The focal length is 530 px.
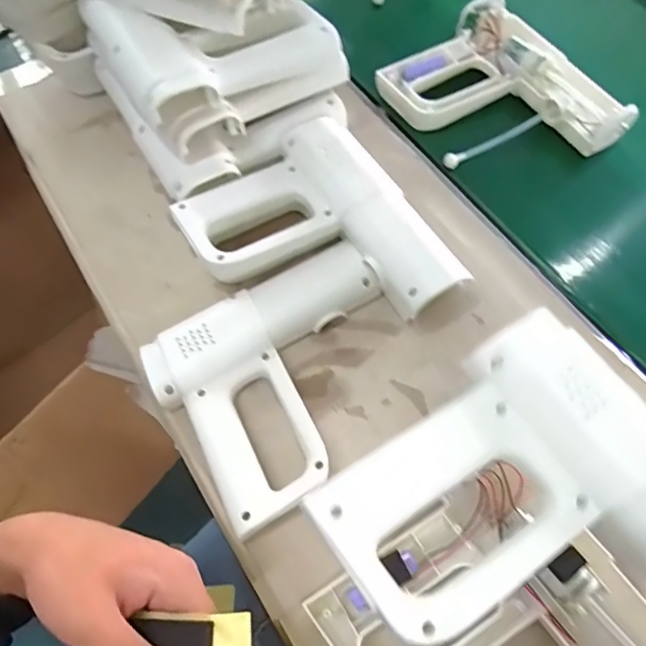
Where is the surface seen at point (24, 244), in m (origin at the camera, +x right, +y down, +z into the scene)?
(-0.637, -0.167, 1.139)

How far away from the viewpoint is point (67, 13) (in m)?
0.53

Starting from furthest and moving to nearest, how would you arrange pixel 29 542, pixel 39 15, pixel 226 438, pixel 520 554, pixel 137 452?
pixel 137 452
pixel 39 15
pixel 226 438
pixel 29 542
pixel 520 554

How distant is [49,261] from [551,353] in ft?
3.86

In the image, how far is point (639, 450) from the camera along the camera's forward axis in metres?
0.26

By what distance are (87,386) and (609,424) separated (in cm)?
71.7

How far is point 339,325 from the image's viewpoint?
0.47 m

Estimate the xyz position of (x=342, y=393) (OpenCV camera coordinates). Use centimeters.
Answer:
(1.6, 5.9, 44.2)

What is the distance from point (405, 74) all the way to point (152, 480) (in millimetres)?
694

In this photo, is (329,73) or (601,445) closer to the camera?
(601,445)

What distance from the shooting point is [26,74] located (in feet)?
1.98

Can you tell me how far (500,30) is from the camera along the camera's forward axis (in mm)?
612

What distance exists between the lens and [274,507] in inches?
15.04

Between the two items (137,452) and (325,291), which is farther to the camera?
(137,452)

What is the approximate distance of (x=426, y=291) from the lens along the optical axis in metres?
0.42

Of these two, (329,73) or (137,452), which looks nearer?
(329,73)

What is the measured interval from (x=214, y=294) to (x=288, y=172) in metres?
0.13

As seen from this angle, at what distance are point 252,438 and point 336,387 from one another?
3.17 inches

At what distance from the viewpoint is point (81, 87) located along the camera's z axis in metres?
0.58

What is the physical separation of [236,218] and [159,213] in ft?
0.31

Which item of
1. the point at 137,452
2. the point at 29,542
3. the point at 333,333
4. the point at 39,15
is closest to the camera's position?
the point at 29,542

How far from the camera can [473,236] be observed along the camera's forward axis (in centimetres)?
49.6

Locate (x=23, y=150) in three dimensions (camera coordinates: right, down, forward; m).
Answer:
(-0.308, -0.177, 0.547)
